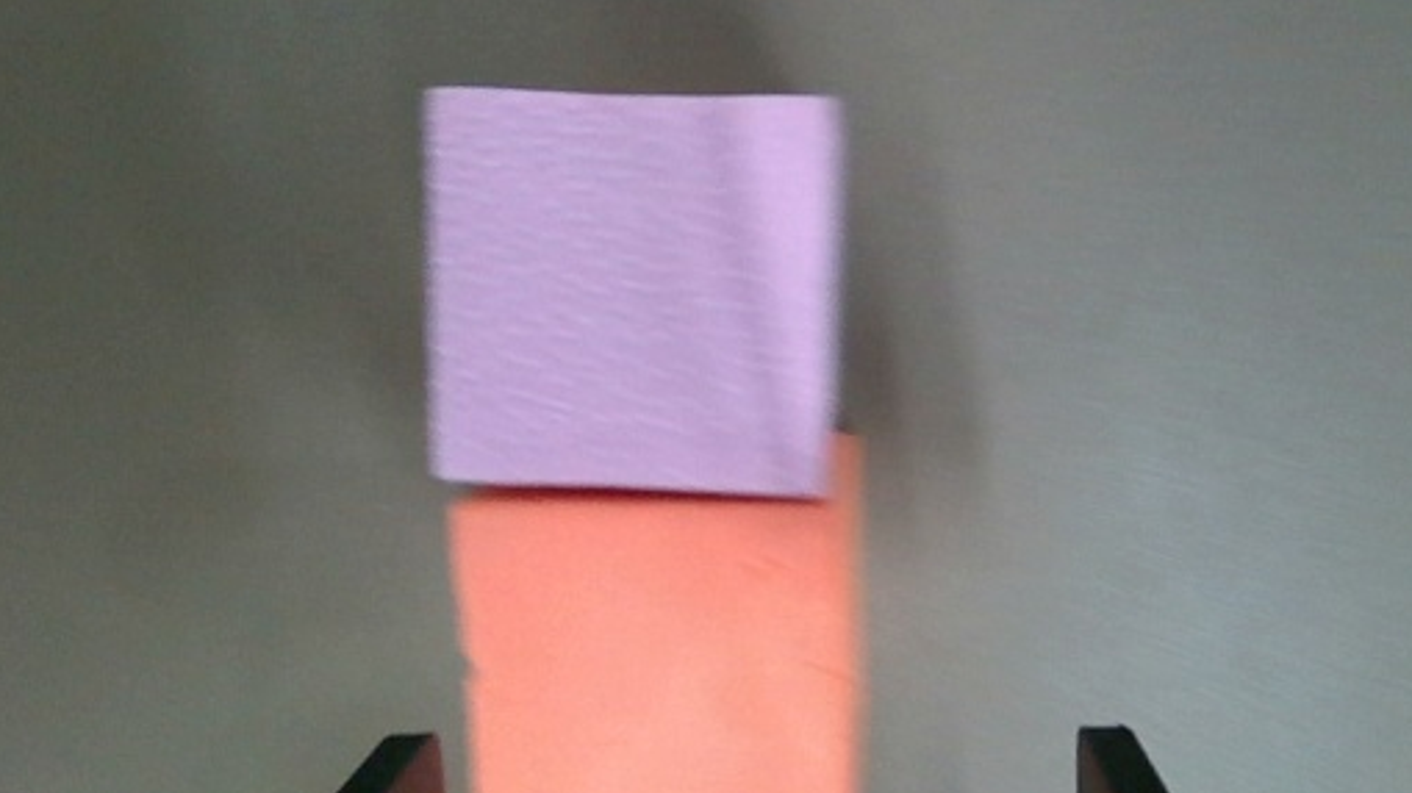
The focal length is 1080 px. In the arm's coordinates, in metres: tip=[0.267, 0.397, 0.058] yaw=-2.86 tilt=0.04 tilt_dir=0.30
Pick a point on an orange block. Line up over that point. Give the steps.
Orange block: pixel (664, 644)
Spot straight below the gripper: (766, 719)
Gap right in the image ≈ -0.016 m
Gap up in the image ≈ 0.012 m
Image right, in the arm's axes = (cos(yaw), sin(yaw)) = (cos(-2.86), sin(-2.86)) = (-0.961, -0.278)
Image up, in the arm's axes = (-sin(yaw), cos(yaw)) = (0.278, -0.961)
Move = gap right * image right + gap up * image up = -0.016 * (-0.961, -0.278) + 0.012 * (0.278, -0.961) = (0.019, -0.007) m
New position = tip + move = (0.267, 0.397) + (0.019, -0.007) = (0.286, 0.390) m
Length of the move = sqrt(0.019^2 + (-0.007)^2) = 0.02025 m
Already lined up (within 0.02 m)? 0.02025 >= 0.02, so no
